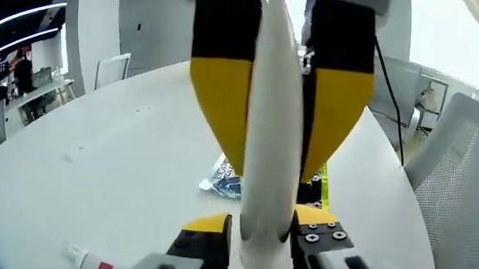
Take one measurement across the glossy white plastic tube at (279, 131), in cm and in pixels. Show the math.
Physical size ≈ 1.7 cm
Opposite edges: (247, 129), (302, 134)
Apparent size = √((302 − 247)² + (134 − 129)²) = 55 px
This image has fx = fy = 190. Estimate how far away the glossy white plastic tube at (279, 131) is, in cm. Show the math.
Distance = focal length × physical size ÷ apparent size = 190 × 1.7 ÷ 55 = 5.9 cm
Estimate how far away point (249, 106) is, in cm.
5.9
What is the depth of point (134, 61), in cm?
282.5
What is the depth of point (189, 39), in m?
2.51
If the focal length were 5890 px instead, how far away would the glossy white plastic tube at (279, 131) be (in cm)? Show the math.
Distance = focal length × physical size ÷ apparent size = 5890 × 1.7 ÷ 55 = 182.1 cm
